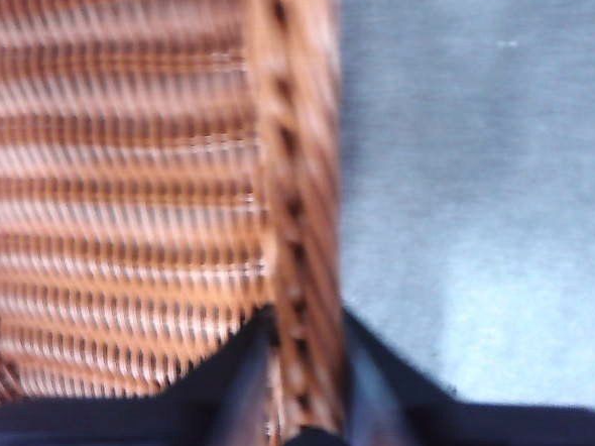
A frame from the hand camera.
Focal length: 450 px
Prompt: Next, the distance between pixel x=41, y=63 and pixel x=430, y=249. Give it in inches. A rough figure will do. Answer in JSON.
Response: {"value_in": 6}

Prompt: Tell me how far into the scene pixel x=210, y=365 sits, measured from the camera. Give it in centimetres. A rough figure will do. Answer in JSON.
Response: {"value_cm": 9}

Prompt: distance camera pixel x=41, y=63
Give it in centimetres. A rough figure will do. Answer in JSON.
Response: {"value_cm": 16}

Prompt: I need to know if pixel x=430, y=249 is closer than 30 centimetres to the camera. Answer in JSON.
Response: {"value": true}

